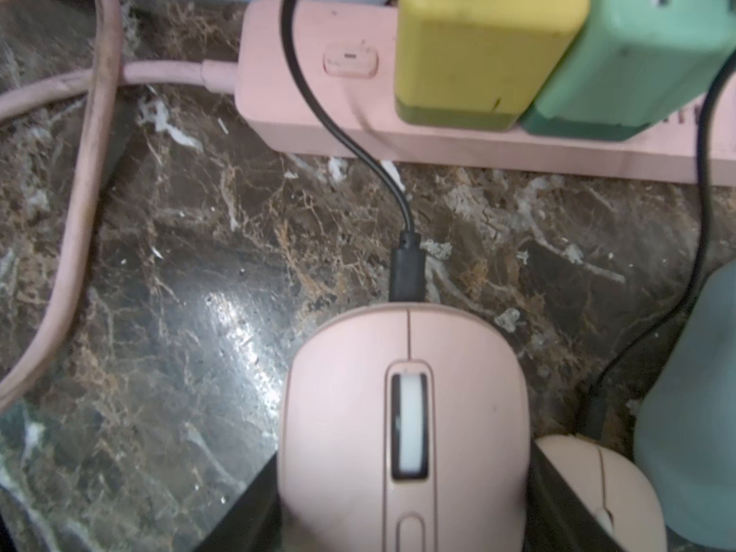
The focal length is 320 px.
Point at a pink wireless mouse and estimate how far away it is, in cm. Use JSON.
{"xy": [405, 434], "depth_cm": 6.5}
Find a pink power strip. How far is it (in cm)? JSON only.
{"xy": [342, 35], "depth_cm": 11.1}
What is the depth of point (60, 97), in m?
0.13
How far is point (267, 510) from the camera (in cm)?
6.5
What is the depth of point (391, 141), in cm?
11.5
